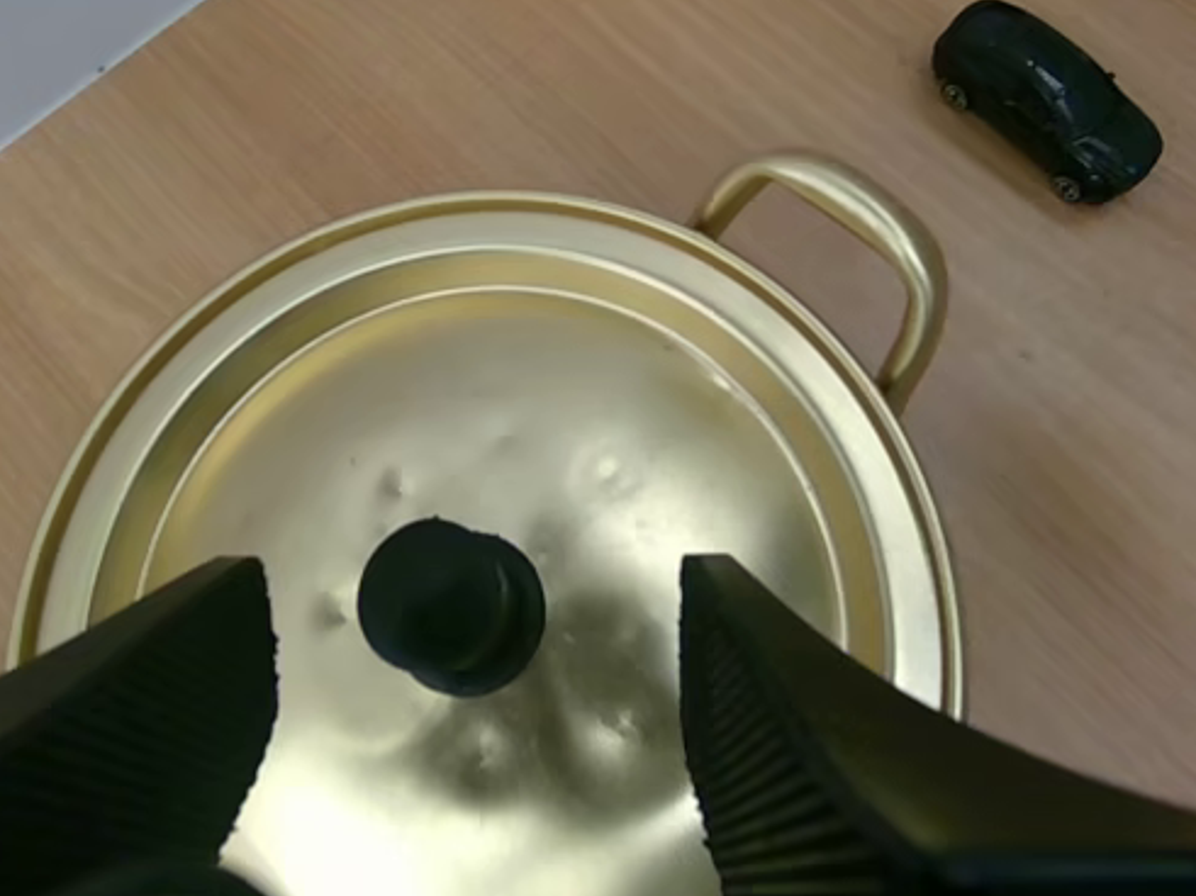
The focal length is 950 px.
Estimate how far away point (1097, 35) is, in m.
0.28
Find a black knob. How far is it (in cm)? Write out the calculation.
Pixel: (454, 605)
Opposite edges: (425, 685), (476, 532)
Size in the image = √((476 − 425)² + (685 − 532)²) = 161 px
Actual size ≈ 2.7 cm
Distance = focal length × actual size ÷ size in the image = 950 × 2.7 ÷ 161 = 15.9 cm
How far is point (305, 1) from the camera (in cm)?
31.9
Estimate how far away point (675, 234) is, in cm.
19.1
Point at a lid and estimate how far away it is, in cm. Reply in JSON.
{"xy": [607, 458], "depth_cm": 18.0}
